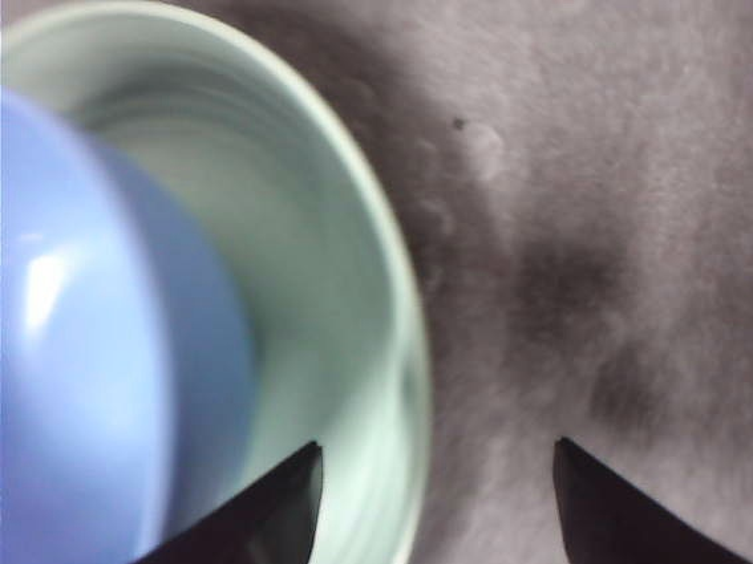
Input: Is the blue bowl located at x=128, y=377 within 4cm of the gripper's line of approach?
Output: No
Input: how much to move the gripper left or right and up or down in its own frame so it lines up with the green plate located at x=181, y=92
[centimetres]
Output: 7.5cm to the left, 7.0cm up
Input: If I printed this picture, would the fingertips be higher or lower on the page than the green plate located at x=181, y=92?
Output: Lower
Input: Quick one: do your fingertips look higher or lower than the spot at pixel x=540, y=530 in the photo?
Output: Higher
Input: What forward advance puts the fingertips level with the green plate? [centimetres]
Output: 8.5cm
